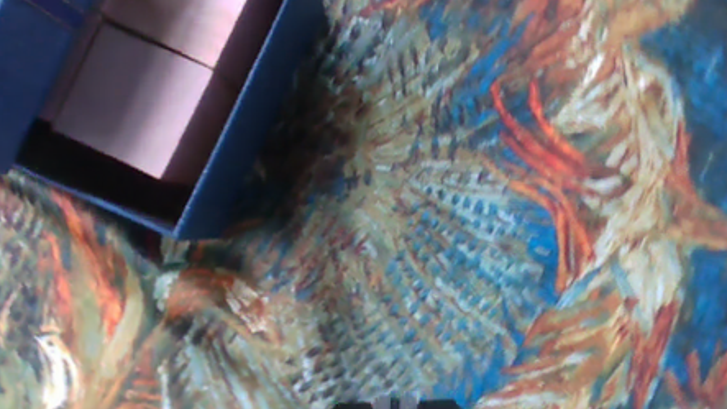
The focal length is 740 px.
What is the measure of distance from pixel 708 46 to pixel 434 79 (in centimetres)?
15.3

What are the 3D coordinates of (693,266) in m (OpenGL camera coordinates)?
(0.181, -0.034, -0.397)

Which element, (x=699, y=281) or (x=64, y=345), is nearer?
(x=699, y=281)

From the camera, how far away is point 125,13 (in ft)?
1.209

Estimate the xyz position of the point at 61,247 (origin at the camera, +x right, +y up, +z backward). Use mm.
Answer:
(-167, -24, -425)

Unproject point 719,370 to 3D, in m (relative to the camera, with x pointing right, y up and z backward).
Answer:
(0.193, -0.090, -0.393)

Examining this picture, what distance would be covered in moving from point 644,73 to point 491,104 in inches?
3.39

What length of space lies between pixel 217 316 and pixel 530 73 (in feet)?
0.721

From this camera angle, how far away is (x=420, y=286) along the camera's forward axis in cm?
40.8

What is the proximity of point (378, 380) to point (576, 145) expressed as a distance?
170 millimetres

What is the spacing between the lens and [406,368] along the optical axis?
0.406 meters

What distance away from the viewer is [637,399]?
15.58 inches

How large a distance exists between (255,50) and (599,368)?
250 mm

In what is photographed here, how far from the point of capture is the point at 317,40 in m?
0.422

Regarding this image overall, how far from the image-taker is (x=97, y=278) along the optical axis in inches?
16.61

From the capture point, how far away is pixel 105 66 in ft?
1.202

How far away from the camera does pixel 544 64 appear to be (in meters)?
0.411

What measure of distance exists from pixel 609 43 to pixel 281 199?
0.203m

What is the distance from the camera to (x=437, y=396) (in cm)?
40.3
